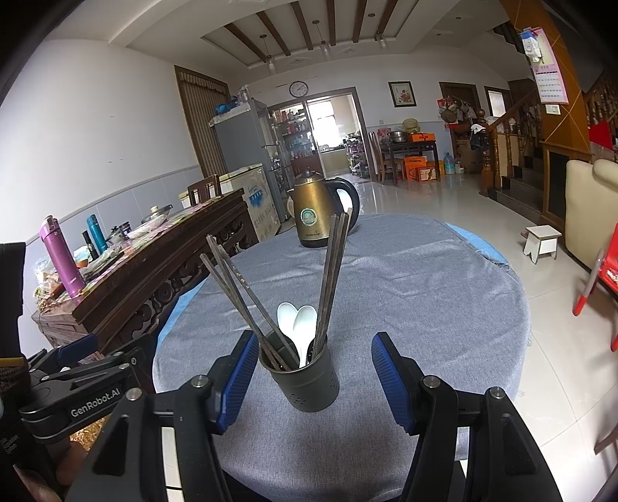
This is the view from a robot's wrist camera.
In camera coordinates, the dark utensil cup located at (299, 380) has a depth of 22.1 cm.
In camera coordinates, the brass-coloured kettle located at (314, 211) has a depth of 66.2 cm.
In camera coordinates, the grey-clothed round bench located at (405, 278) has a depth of 47.2 cm.
